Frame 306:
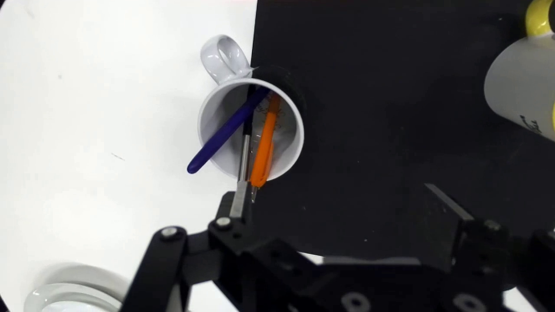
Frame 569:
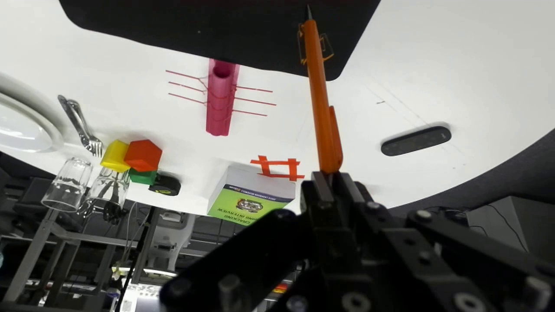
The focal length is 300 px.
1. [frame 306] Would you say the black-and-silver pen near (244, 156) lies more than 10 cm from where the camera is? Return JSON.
{"result": true}
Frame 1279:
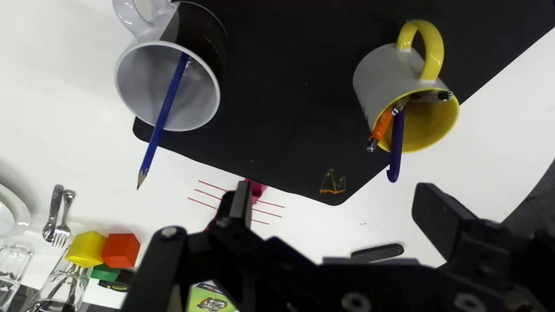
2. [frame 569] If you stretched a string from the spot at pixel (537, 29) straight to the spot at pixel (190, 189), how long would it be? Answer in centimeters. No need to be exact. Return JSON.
{"result_cm": 78}
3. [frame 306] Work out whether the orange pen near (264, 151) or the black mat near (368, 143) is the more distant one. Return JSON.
{"result": "black mat"}
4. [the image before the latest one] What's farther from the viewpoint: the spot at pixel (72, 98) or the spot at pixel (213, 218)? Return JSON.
{"result": "spot at pixel (213, 218)"}
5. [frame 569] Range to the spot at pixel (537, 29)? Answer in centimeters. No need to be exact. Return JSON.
{"result_cm": 34}
